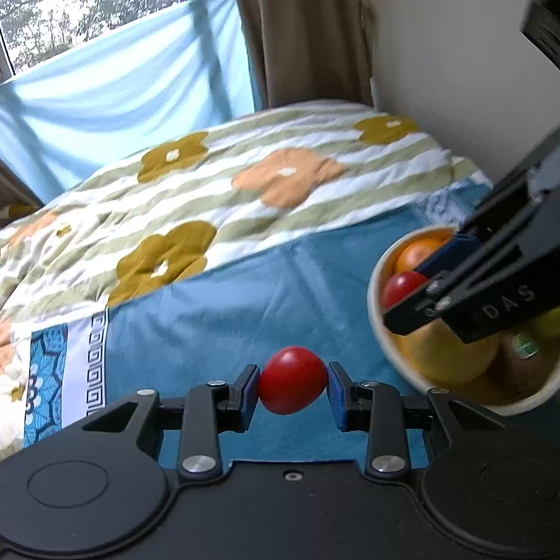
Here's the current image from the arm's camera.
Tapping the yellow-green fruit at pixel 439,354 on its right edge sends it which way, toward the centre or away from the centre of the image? toward the centre
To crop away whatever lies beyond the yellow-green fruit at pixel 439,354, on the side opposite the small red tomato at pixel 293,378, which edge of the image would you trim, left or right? right
